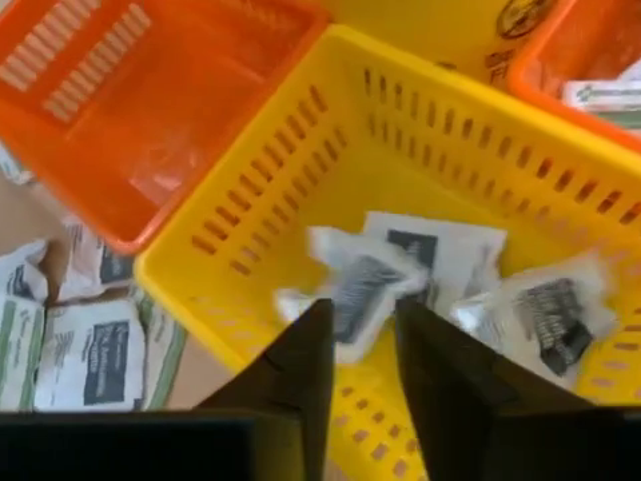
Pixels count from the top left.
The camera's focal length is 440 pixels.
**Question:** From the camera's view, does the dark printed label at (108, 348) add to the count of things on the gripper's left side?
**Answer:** yes

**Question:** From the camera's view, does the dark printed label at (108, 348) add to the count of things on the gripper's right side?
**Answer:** no

